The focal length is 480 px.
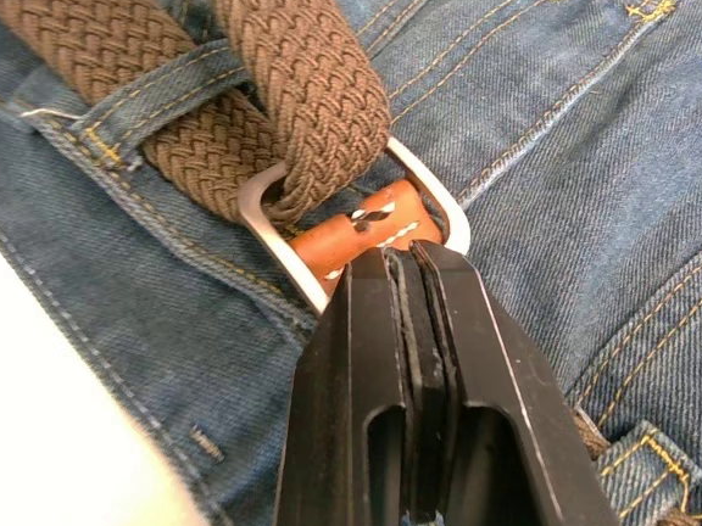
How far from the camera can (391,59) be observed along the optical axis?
15.2 centimetres

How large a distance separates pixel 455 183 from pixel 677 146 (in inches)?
2.76

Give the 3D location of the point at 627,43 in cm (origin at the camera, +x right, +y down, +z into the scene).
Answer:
(9.4, -7.5, 15.8)

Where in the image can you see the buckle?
(341, 211)

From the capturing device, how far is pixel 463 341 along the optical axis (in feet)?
0.208

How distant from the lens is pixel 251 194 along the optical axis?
10.7 cm

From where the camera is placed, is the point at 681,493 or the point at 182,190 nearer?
the point at 681,493

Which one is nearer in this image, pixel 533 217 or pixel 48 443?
pixel 48 443

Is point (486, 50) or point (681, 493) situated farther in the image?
point (486, 50)

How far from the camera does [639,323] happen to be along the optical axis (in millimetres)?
107

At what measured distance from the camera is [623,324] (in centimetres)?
10.8

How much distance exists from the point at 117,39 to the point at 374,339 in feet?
0.348

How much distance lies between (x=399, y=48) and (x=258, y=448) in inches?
4.98

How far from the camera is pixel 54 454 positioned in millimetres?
100

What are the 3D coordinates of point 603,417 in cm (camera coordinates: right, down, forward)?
(5.2, 3.2, 9.8)

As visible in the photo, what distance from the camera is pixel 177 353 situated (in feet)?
0.345

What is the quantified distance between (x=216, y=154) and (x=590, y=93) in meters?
0.114

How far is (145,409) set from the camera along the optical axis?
10.1 cm
